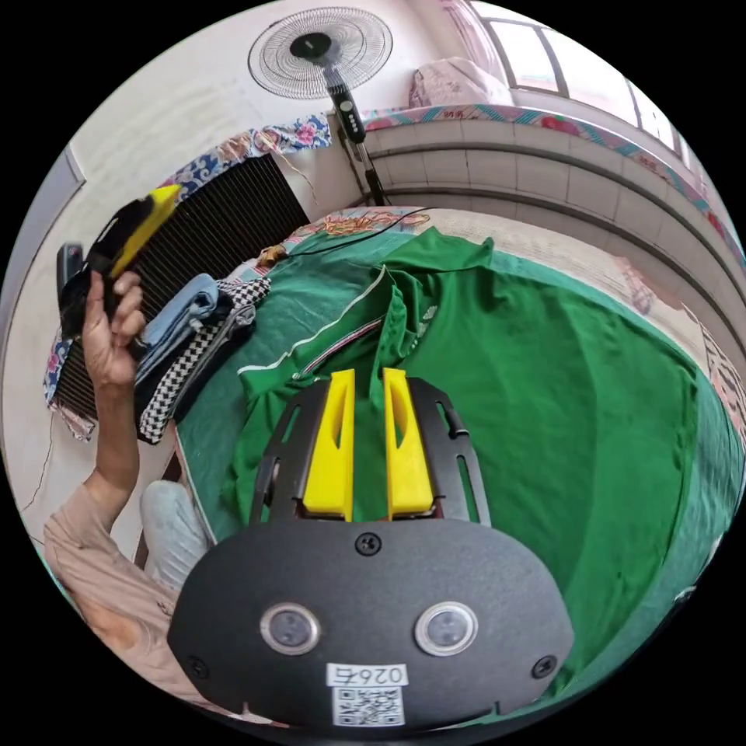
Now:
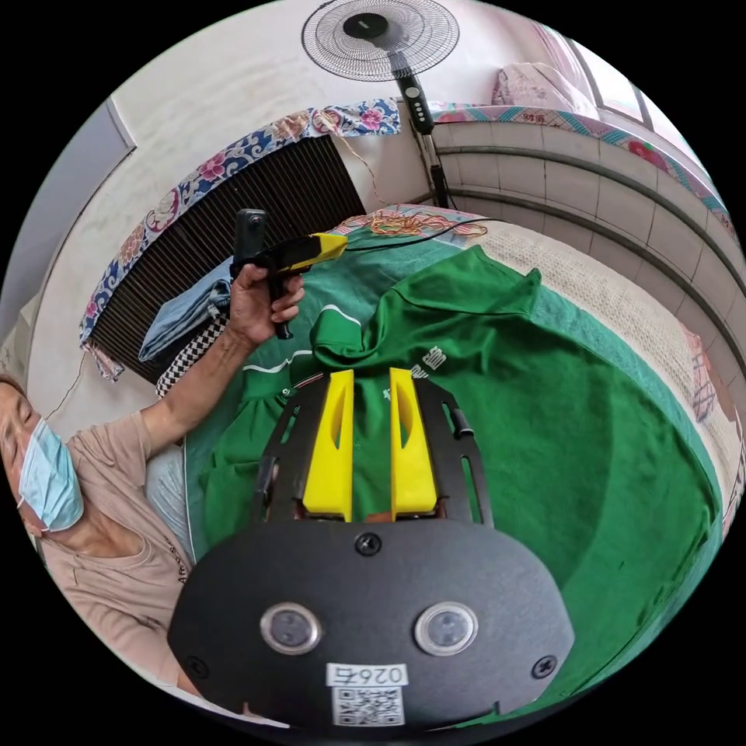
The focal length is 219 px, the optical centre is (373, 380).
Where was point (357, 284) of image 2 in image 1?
[328, 280]
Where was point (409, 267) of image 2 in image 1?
[376, 255]
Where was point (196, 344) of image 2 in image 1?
[179, 366]
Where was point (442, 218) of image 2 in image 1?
[388, 214]
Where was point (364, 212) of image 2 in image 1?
[309, 221]
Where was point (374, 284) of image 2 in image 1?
[345, 275]
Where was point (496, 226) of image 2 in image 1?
[435, 212]
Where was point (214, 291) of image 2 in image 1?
[193, 305]
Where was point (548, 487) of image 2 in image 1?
[545, 374]
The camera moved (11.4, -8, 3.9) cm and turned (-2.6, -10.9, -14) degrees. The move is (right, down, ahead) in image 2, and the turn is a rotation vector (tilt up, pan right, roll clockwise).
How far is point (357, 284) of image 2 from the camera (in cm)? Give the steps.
Same point in image 1: (328, 280)
Lens distortion: small
Corrected for the turn = (328, 280) rotated by (2.6, 10.9, 14) degrees = (396, 266)
Shift in x = 396 - 357 = 39 px
Pixels from centre = 396 - 373 = 23 px
Depth = (focal length · move right - pixels from centre · move ahead) / shift = (219 · 11.4 - 23 · 3.9) / 39 = (2496.6 - 89.7) / 39 = 2406.9 / 39 = 61.7 cm
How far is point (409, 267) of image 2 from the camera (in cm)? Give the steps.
Same point in image 1: (376, 255)
Lens distortion: too large to triangulate
Depth by eye ≈ 51.5 cm
